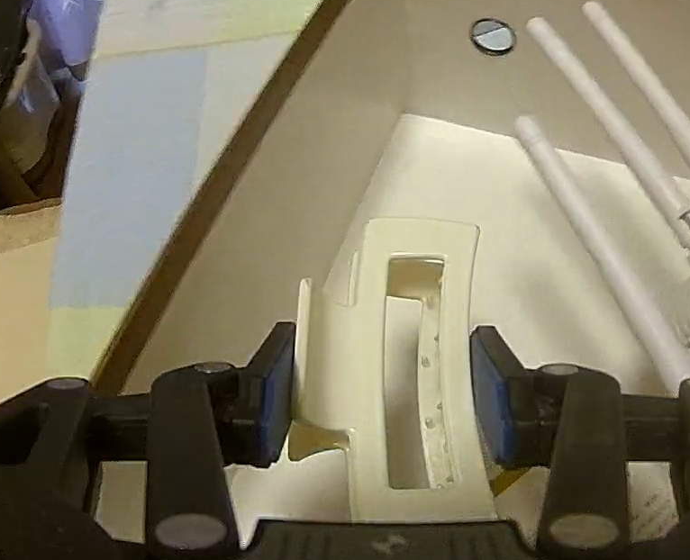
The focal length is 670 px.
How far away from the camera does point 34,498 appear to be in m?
0.067

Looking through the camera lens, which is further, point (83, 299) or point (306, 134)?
point (83, 299)

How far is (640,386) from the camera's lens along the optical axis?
0.807ft

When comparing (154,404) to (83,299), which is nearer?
(154,404)

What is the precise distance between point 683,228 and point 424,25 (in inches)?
6.06

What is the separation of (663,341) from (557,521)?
4.03 inches

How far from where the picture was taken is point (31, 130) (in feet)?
4.127

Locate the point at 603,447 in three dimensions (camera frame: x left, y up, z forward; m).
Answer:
(-0.033, -0.023, 0.080)

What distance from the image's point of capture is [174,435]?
0.086 m

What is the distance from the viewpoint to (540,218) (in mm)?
291

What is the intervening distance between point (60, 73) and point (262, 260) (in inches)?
57.53

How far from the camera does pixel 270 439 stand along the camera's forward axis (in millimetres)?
110

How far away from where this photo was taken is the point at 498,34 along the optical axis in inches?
10.36

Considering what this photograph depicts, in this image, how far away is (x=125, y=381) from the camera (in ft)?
0.528

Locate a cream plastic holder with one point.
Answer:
(405, 325)

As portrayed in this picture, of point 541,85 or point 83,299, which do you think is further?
point 83,299

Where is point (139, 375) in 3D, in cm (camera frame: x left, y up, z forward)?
(5.3, -2.6, 16.6)

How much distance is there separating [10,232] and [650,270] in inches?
25.47
